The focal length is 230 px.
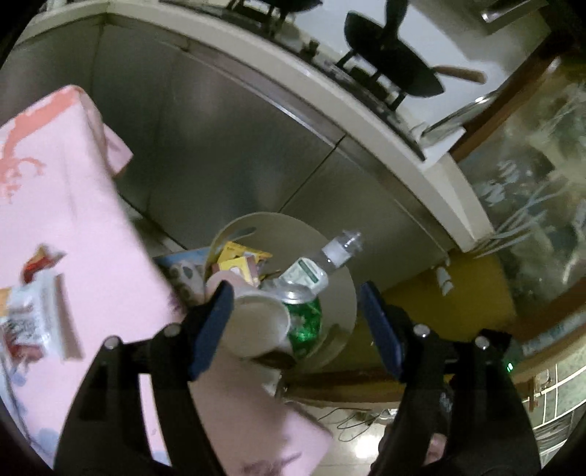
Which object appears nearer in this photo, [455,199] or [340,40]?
[455,199]

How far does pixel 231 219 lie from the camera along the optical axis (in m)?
0.573

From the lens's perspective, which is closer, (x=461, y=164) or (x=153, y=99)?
(x=153, y=99)

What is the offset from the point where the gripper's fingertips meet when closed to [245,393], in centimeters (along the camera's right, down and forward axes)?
(-4.2, 10.0, 1.9)

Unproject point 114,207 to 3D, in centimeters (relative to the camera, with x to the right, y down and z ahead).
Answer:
(-16.5, -2.3, 15.6)

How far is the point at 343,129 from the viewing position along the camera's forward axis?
0.347 m

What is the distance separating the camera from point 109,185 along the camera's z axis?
161mm

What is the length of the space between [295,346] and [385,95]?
618mm

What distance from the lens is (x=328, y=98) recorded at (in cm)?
30.5

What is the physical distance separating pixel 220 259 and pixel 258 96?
0.918 ft

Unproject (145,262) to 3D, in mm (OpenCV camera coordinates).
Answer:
(-123, 25, 153)

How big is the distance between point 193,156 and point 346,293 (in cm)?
43.1

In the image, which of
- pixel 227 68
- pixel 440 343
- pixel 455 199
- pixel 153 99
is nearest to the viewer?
pixel 440 343

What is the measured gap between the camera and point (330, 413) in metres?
0.764

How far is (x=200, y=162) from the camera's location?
46.8 cm

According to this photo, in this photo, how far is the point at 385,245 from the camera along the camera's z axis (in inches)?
18.90

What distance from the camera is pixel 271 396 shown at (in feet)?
0.519

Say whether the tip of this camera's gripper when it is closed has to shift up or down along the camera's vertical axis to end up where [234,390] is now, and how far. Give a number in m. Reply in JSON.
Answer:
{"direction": "down", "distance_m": 0.095}

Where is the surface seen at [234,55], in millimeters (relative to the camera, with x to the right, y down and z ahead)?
(-105, -298, 286)

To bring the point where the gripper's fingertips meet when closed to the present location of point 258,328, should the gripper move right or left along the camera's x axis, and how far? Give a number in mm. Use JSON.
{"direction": "left", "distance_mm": 34}

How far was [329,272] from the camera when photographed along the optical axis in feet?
1.076

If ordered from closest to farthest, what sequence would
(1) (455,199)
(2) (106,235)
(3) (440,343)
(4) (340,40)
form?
(3) (440,343), (2) (106,235), (1) (455,199), (4) (340,40)

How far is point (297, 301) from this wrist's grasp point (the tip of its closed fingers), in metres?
0.112

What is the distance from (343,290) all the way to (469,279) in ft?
1.075

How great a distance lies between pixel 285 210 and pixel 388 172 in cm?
23.5

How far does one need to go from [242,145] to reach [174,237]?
501 millimetres

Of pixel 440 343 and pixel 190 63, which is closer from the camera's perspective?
pixel 440 343
